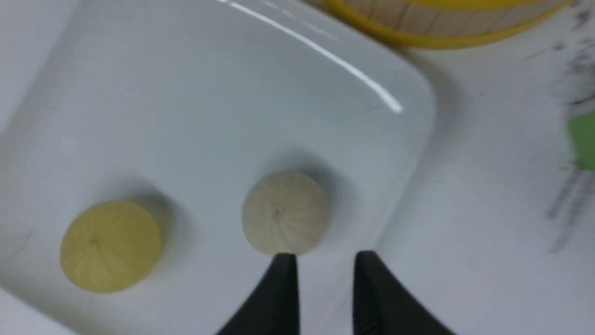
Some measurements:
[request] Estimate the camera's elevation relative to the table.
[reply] 26.9 centimeters
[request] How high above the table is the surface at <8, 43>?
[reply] 0.0 centimeters
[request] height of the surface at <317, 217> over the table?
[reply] 3.8 centimeters
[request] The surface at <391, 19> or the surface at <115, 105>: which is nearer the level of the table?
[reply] The surface at <115, 105>
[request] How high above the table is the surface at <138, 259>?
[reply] 3.4 centimeters
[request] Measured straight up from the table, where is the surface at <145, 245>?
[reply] 3.0 centimeters
